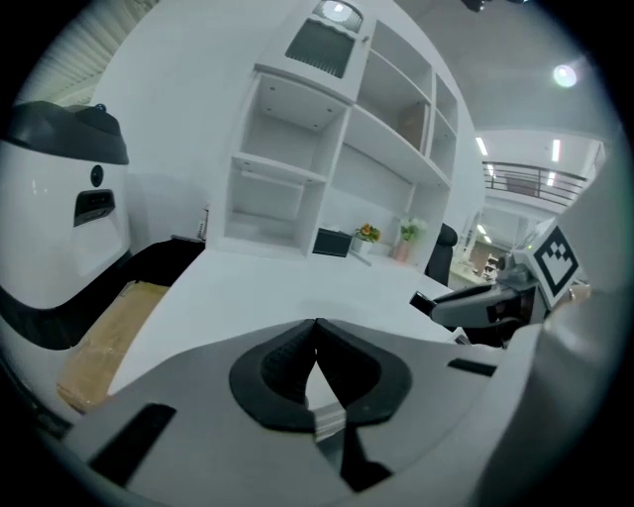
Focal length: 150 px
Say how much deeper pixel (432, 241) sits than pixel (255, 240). 204 mm
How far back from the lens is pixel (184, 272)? 228 mm
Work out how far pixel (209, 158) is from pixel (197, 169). 64 mm
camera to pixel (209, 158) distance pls 462 mm
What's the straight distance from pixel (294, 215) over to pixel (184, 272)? 484 mm
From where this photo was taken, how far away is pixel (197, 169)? 460 mm
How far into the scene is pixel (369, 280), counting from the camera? 444 mm
